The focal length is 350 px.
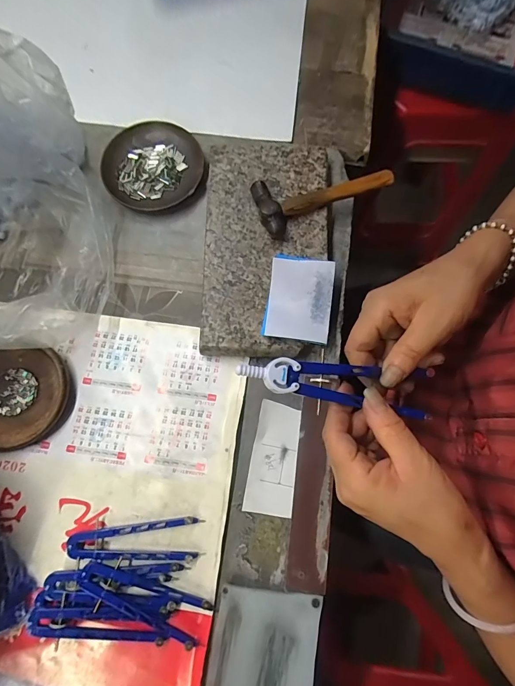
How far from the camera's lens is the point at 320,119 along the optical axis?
1.540 ft

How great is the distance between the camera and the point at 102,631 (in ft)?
0.972

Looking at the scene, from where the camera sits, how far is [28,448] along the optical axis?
1.158 feet

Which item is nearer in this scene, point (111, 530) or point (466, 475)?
point (466, 475)

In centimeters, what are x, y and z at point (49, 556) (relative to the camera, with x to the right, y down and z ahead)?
(-20.2, 20.9, 32.5)

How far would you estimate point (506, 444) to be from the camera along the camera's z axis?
0.235 metres

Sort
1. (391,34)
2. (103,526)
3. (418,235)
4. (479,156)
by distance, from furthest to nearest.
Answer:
(418,235)
(479,156)
(391,34)
(103,526)

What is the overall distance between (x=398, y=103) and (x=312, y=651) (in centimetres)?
80.7

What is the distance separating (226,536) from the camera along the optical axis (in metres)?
0.326

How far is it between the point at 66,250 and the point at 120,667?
42.6 cm

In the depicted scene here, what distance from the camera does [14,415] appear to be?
0.356 metres

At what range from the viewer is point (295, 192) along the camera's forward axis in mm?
403

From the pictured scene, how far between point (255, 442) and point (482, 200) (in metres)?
0.851

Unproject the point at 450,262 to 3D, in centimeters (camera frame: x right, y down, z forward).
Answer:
(14.1, -5.8, 25.8)

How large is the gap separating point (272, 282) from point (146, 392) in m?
0.177

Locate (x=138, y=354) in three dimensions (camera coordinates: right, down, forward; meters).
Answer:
(-0.129, 0.014, 0.378)

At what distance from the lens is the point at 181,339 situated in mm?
381

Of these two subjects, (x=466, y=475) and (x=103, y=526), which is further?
(x=103, y=526)

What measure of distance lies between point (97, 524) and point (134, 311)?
222 mm

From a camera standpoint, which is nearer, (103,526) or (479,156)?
(103,526)

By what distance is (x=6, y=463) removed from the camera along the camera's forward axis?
350 mm

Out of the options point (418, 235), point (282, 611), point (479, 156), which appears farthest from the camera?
point (418, 235)

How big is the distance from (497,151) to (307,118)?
502mm
